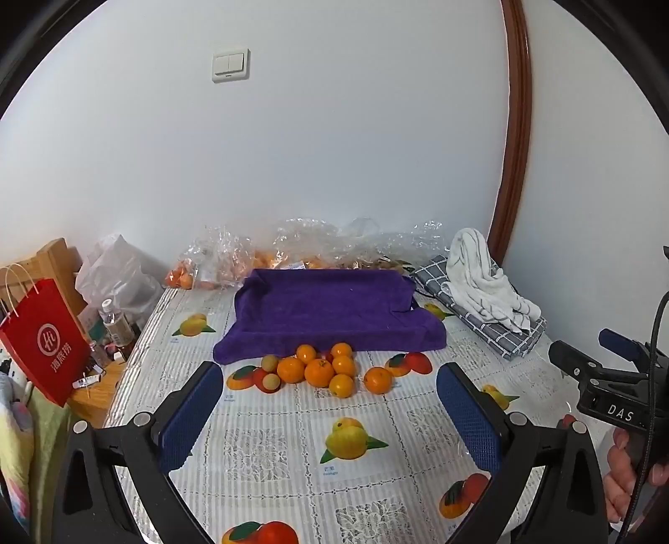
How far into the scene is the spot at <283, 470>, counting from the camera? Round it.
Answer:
About 25 cm from the camera.
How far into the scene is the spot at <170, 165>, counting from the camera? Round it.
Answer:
About 50 cm from the camera.
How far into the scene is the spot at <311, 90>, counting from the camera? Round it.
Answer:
About 46 cm from the camera.
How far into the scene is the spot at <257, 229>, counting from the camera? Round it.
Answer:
About 63 cm from the camera.
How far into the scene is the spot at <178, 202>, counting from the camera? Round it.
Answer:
About 56 cm from the camera.
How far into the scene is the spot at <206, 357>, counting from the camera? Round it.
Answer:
About 38 cm from the camera.
